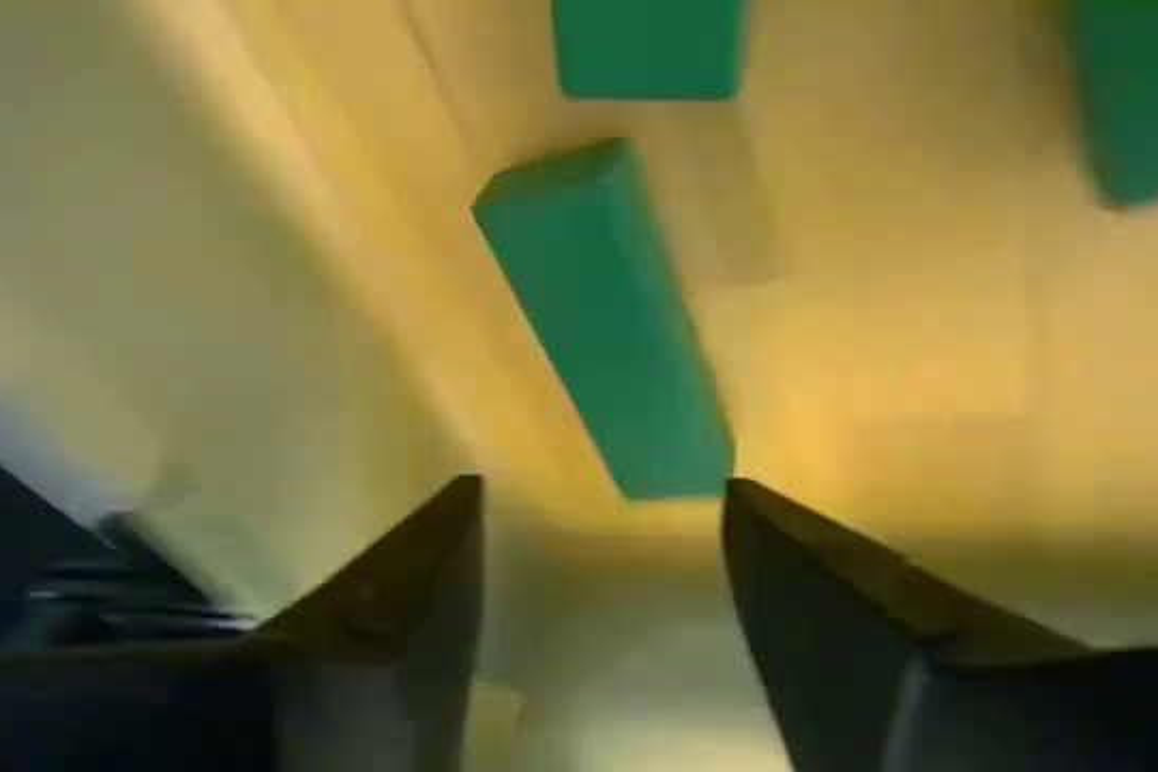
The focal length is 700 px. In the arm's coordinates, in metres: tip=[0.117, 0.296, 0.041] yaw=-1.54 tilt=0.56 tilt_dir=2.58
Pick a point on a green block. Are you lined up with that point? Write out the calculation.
Green block: at (610, 322)
Going straight down, the gripper lands at: (670, 376)
Error right in the picture ≈ -0.013 m
Error up in the picture ≈ 0.010 m
Picture right, in the arm's axes = (cos(yaw), sin(yaw)) = (cos(-1.54), sin(-1.54)) = (0.031, -1.000)
Picture up, in the arm's axes = (-sin(yaw), cos(yaw)) = (1.000, 0.031)
Move = error right · picture right + error up · picture up = -0.013 · (0.031, -1.000) + 0.010 · (1.000, 0.031) = (0.010, 0.013) m
Goal = tip + move = (0.117, 0.296) + (0.010, 0.013) = (0.127, 0.309) m
Length of the move = √(0.010² + 0.013²) = 0.016 m
Lined up (within 0.02 m)? 0.016 < 0.02, so yes
